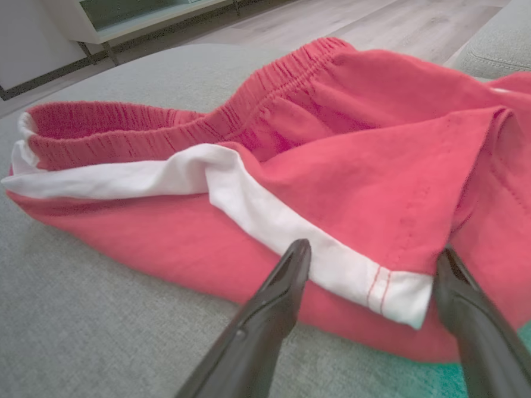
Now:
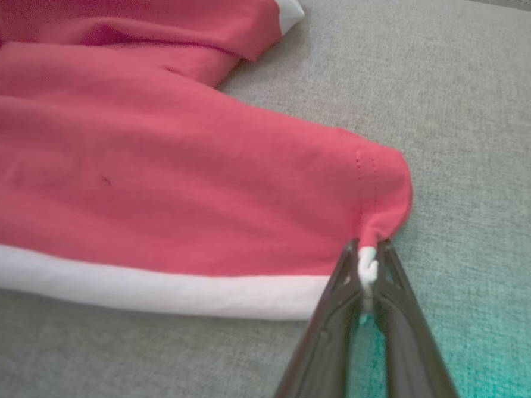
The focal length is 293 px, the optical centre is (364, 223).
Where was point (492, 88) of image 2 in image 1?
out of view
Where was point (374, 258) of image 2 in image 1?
moved
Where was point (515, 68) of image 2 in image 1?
out of view
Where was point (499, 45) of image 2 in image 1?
out of view
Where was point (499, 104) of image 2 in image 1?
out of view
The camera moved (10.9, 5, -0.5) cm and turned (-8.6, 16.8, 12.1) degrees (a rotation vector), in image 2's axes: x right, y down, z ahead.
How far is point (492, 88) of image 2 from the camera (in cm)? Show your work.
Same point in image 1: out of view, so can't triangulate
Depth ≈ 15.1 cm
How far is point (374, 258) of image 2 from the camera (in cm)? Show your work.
Same point in image 1: it moved, so can't triangulate
Depth ≈ 8.9 cm
